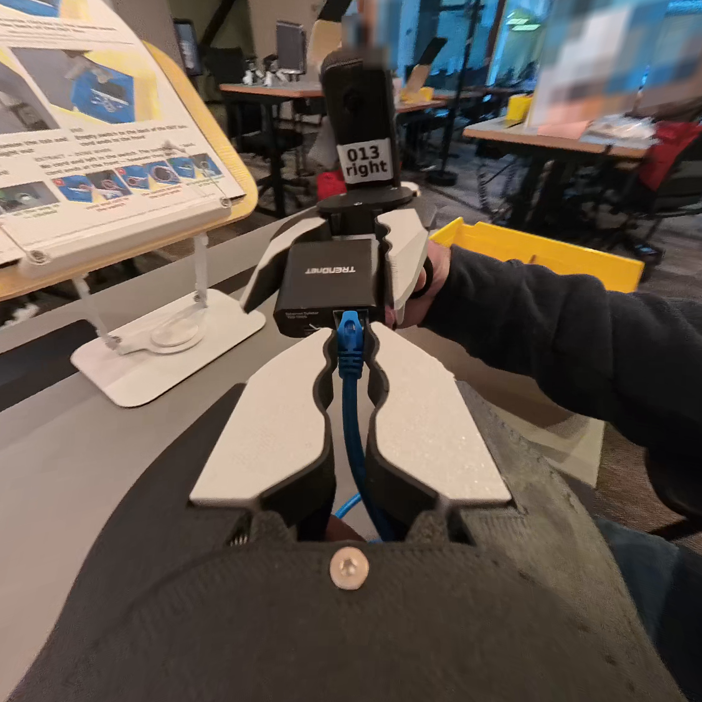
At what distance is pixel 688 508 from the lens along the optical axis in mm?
233

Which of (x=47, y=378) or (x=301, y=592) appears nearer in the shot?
(x=301, y=592)

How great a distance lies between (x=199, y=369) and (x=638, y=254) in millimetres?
2875

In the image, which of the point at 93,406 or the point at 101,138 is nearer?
the point at 101,138

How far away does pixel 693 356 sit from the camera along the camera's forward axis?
9.44 inches

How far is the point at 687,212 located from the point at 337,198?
8.997 ft

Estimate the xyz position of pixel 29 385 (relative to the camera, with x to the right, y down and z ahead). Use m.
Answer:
(-0.402, 0.043, 0.387)

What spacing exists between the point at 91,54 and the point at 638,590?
74.3cm

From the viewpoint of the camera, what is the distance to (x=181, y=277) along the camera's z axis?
58.4 cm

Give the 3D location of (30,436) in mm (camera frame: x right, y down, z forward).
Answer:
(-347, 93, 334)

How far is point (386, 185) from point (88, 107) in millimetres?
336

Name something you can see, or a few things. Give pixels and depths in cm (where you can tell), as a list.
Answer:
- switch (329, 276): 14.7 cm
- instruction sheet (102, 145): 32.7 cm
- blue ethernet cord (351, 404)

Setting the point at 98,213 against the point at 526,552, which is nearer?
the point at 526,552

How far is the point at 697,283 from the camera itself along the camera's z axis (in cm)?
205.5

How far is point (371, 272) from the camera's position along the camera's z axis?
14.6cm

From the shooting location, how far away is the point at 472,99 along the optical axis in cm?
434.7

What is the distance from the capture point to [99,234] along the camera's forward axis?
0.948 feet

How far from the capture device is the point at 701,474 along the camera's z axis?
0.25m
